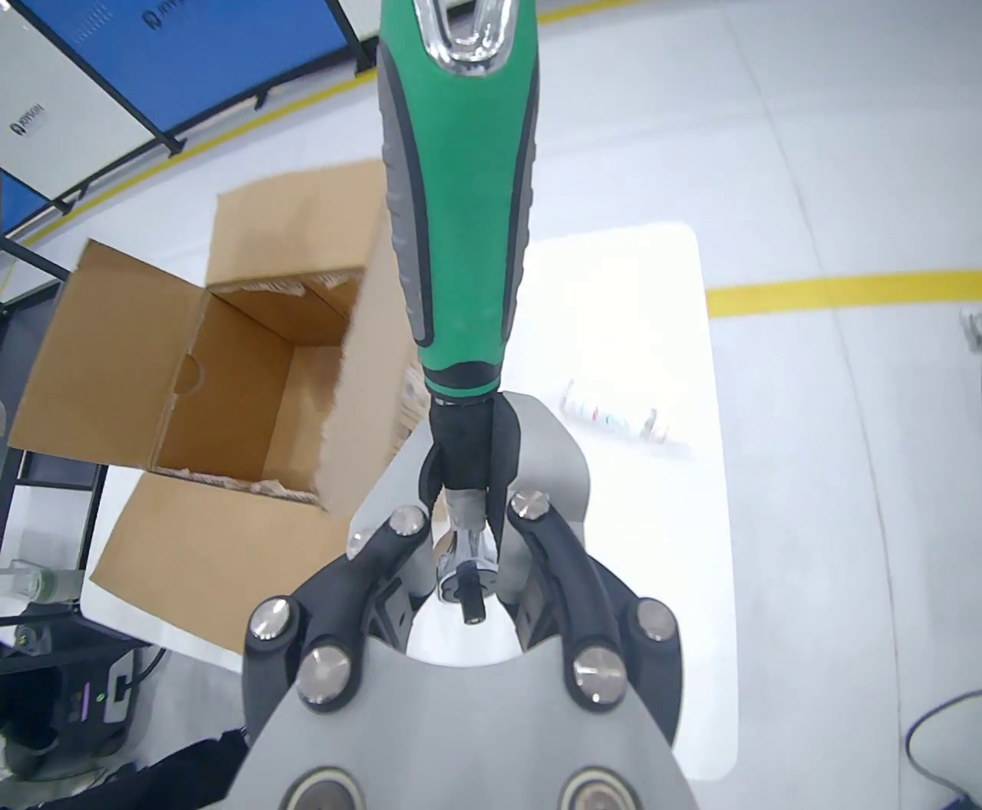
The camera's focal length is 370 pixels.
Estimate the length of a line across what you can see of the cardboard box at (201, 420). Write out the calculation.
True span ≈ 48.8 cm
Opposite edges: (103, 587), (354, 164)
Span in pixels = √((354 − 103)² + (587 − 164)²) = 492 px
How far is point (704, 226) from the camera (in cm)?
109.7
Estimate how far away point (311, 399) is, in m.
0.53
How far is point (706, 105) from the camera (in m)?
1.22
